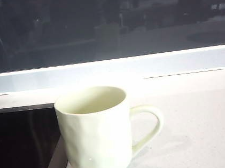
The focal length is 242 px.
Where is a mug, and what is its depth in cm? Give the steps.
Position in the image: (95, 132)
Edge pixels: (65, 142), (162, 114)
Span in pixels = sqrt((162 - 65)**2 + (142 - 114)**2) = 101 px
Physical span ~ 11.9 cm
Distance from the camera = focal length * physical span / span in pixels = 242 * 11.9 / 101 = 28.5 cm
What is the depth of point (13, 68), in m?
0.64
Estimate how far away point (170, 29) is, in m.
0.59
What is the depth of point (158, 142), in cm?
34.5
